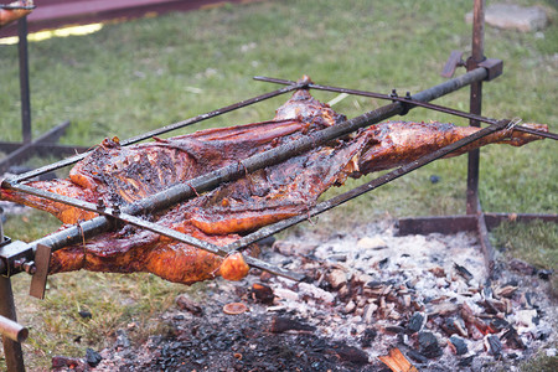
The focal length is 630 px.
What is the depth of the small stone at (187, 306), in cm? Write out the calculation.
Edge pixels: (175, 299), (203, 312)
Physical span ≈ 19.8 cm
Span in pixels = √((203 - 175)² + (312 - 299)²) = 31 px
Distance from the camera = focal length · physical span / span in pixels = 630 · 19.8 / 31 = 402.4 cm
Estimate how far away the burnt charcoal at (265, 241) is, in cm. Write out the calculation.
Edge pixels: (257, 244), (276, 238)
Physical span ≈ 15.1 cm
Span in pixels = √((276 - 257)² + (244 - 238)²) = 20 px
Distance from the camera = focal length · physical span / span in pixels = 630 · 15.1 / 20 = 475.6 cm
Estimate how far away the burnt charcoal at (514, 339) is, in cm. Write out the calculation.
Edge pixels: (509, 325), (524, 349)
Physical span ≈ 16.5 cm
Span in pixels = √((524 - 509)² + (349 - 325)²) = 28 px
Distance from the camera = focal length · physical span / span in pixels = 630 · 16.5 / 28 = 371.2 cm
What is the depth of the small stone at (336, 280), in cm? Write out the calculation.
Edge pixels: (327, 278), (347, 278)
Physical span ≈ 13.5 cm
Span in pixels = 347 - 327 = 20 px
Distance from the camera = focal length · physical span / span in pixels = 630 · 13.5 / 20 = 425.2 cm
